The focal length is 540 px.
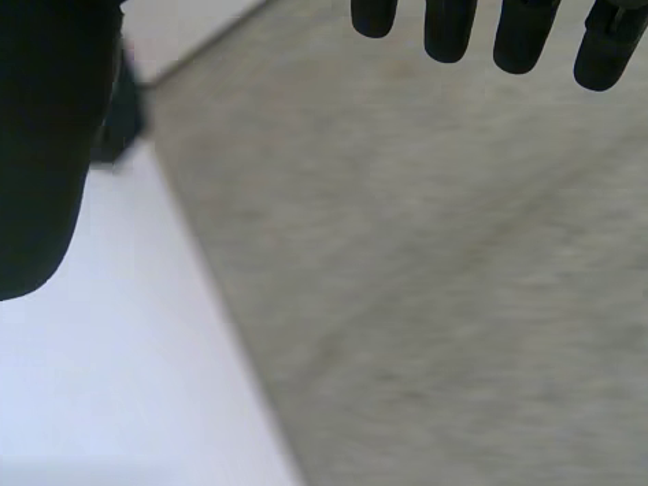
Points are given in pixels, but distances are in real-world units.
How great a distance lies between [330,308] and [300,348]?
63 millimetres

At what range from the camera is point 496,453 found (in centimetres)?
55.2

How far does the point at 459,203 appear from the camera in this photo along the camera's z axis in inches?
26.60

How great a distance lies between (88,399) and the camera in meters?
0.38

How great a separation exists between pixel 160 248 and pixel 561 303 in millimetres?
477

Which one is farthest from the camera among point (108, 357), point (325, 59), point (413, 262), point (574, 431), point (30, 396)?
point (325, 59)

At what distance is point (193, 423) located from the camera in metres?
0.48

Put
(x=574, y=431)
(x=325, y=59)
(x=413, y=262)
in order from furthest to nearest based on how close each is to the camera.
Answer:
(x=325, y=59)
(x=413, y=262)
(x=574, y=431)

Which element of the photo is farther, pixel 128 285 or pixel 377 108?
pixel 377 108

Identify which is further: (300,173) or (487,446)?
(300,173)

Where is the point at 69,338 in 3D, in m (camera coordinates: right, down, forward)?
(-0.185, 0.070, 0.399)

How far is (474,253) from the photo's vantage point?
0.64 meters

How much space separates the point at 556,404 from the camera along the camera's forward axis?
54.9 cm

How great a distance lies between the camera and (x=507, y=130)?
2.262 feet

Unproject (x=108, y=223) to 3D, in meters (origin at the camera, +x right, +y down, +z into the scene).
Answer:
(-0.228, -0.020, 0.584)

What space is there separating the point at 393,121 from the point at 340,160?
0.09 meters

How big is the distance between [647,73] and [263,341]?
588 mm

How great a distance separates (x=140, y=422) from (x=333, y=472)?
0.28m

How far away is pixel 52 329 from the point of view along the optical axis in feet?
1.28

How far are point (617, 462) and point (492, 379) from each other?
0.14m

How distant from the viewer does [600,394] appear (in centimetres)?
53.7

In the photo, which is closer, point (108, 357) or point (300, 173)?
point (108, 357)

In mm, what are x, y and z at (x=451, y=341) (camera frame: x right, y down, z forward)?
(147, 114, 614)
